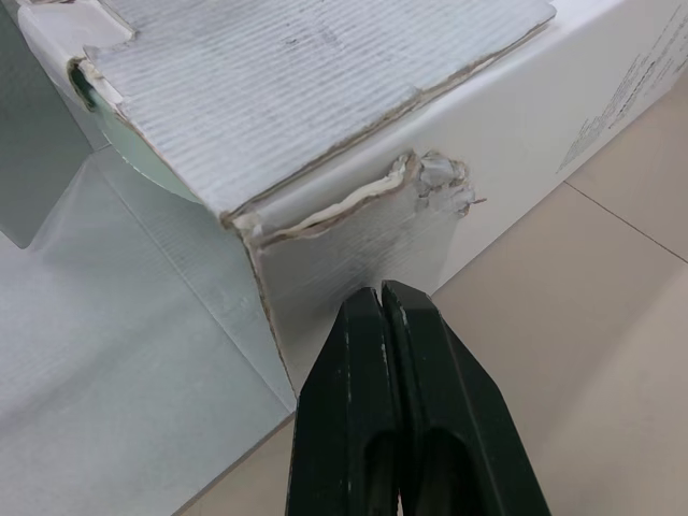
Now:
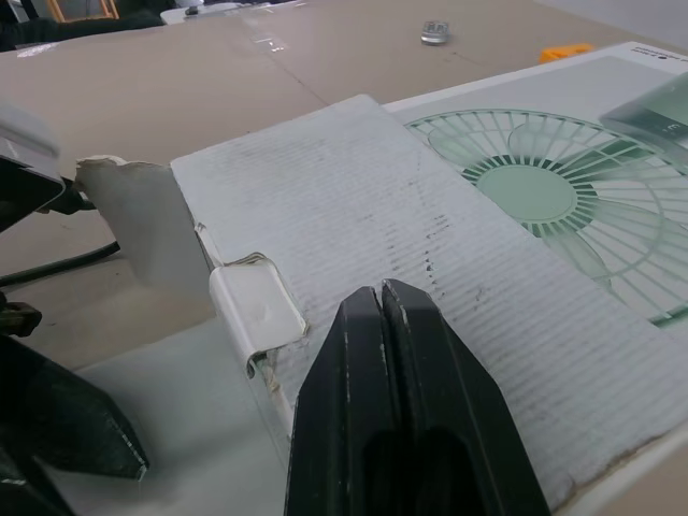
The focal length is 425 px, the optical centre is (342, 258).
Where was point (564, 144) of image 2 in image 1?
out of view
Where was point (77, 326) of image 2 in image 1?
out of view
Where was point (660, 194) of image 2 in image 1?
out of view
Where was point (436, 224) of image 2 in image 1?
out of view
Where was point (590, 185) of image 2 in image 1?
out of view
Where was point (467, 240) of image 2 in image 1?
out of view
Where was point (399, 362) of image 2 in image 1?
on the gripper
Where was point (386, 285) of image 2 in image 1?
on the gripper
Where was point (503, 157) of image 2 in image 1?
out of view
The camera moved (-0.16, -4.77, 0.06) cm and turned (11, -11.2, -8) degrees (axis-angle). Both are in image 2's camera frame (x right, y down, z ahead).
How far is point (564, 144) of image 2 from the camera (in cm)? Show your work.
Same point in image 1: out of view, so can't triangulate
Depth: about 15.3 cm
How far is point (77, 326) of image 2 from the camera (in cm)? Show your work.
Same point in image 1: out of view, so can't triangulate
Depth: about 20.1 cm
